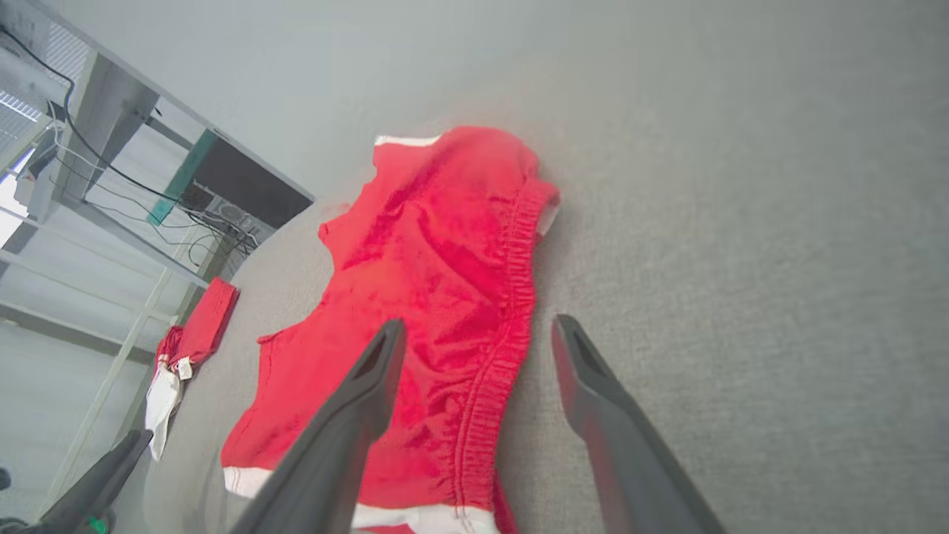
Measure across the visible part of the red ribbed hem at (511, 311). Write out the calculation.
Real span ~ 17.3 cm
Edges: (467, 505), (542, 181)
Span in the image = sqrt((542 - 467)**2 + (505 - 181)**2) = 333 px
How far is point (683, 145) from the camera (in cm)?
20.8
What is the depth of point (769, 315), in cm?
14.5
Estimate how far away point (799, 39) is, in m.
0.20
